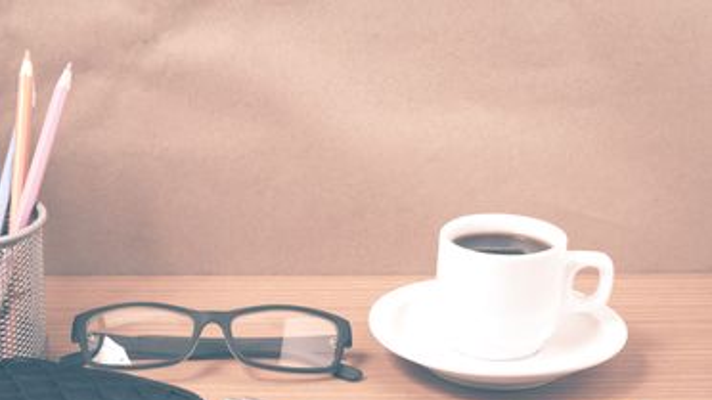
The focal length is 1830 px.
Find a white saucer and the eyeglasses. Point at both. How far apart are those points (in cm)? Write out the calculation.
White saucer: pixel (531, 372), depth: about 81.3 cm
Eyeglasses: pixel (240, 337), depth: about 87.6 cm
Offset across the image: about 12.9 cm
Depth offset = 87.6 - 81.3 = 6.3 cm
Distance = sqrt(offset across the image^2 + depth offset^2) = sqrt(12.9^2 + 6.3^2) = 14.4 cm
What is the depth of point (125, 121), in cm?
93.4
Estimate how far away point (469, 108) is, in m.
0.929
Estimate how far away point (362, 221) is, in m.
0.957
